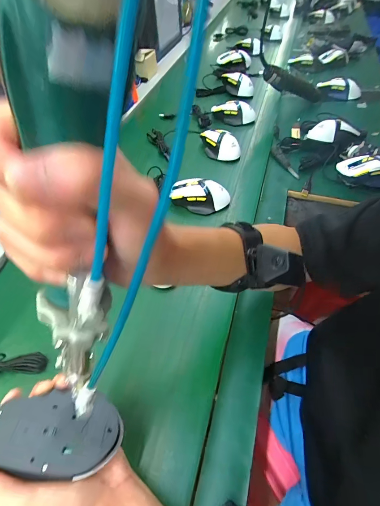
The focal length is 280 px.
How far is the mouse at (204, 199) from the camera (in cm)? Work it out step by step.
Edges: (171, 191), (230, 201)
True size across the line of sight ≈ 11.4 cm
Size in the image = √((230 - 171)² + (201 - 191)²) = 60 px
Distance from the camera = focal length · true size / size in the image = 280 · 11.4 / 60 = 53.2 cm
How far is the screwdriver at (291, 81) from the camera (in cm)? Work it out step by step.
Edges: (262, 72), (320, 96)
True size across the line of sight ≈ 16.0 cm
Size in the image = √((320 - 262)² + (96 - 72)²) = 63 px
Distance from the camera = focal length · true size / size in the image = 280 · 16.0 / 63 = 71.1 cm
